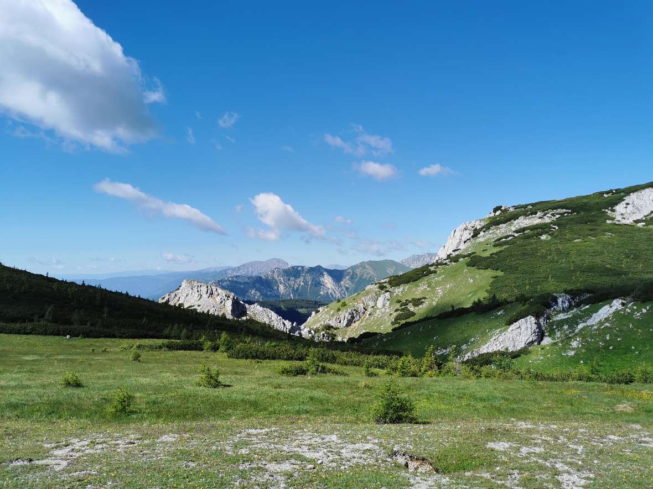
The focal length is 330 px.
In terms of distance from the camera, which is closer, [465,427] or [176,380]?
[465,427]

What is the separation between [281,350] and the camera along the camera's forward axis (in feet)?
255

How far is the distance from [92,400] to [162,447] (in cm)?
1705

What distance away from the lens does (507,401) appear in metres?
34.6

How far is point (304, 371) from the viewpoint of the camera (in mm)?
55094

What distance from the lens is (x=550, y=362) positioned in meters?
58.9

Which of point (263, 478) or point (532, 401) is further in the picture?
point (532, 401)

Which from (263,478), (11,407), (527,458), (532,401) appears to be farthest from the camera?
(532,401)

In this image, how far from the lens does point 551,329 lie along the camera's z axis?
6900 cm

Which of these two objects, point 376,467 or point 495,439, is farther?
point 495,439

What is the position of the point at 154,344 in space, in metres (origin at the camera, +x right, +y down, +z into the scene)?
(-40.12, 23.39, 78.19)

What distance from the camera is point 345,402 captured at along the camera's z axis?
34562 millimetres

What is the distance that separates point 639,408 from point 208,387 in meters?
42.5

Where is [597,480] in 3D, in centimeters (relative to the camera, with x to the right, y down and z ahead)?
(1179, 1028, 1457)

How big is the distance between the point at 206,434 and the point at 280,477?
361 inches

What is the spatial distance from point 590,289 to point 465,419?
227 feet

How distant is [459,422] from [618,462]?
1109 cm

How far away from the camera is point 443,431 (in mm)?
22312

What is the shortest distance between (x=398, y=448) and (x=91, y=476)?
1459 cm

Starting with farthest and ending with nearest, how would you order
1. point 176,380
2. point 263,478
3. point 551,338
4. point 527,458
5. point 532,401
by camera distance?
point 551,338 → point 176,380 → point 532,401 → point 527,458 → point 263,478

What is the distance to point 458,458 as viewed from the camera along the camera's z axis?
17.2 metres

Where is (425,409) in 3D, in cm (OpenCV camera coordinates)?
(963, 1599, 3247)

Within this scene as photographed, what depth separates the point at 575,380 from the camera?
47125 millimetres
